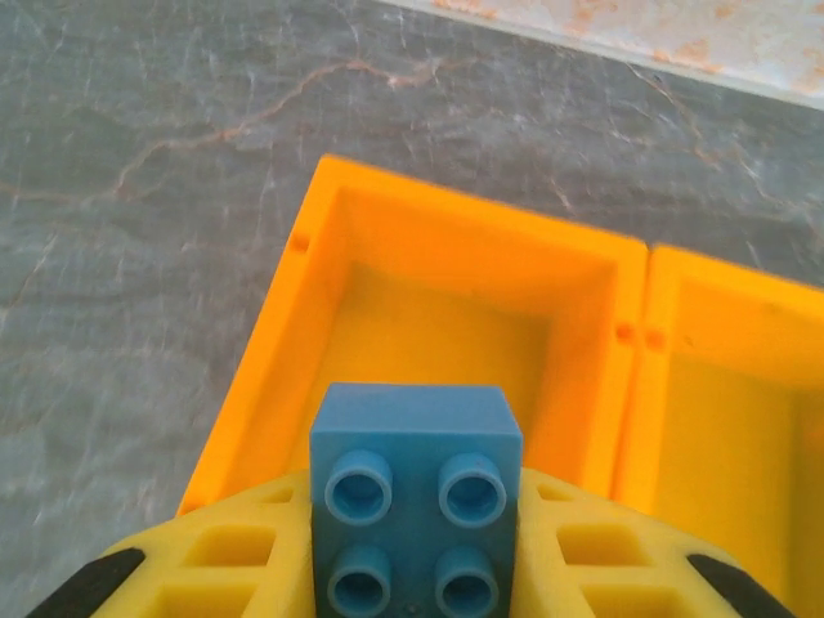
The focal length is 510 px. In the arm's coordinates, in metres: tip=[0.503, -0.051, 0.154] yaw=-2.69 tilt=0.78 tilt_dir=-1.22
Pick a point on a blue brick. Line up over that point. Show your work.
Blue brick: pixel (415, 444)
Spot straight below the gripper: (412, 497)
Error right in the image: about -0.002 m
Error up in the image: about 0.008 m
Image right, in the arm's axes = (cos(yaw), sin(yaw)) = (cos(-2.69), sin(-2.69)) = (-0.900, -0.436)
Image up, in the arm's axes = (-sin(yaw), cos(yaw)) = (0.436, -0.900)
Move = error right * image right + error up * image up = -0.002 * (-0.900, -0.436) + 0.008 * (0.436, -0.900) = (0.005, -0.006) m
New position = tip + move = (0.503, -0.051) + (0.005, -0.006) = (0.508, -0.057) m
Length of the move = sqrt(0.005^2 + (-0.006)^2) = 0.008 m
Lined up to begin with (within 0.02 m)? 0.008 < 0.02, so yes
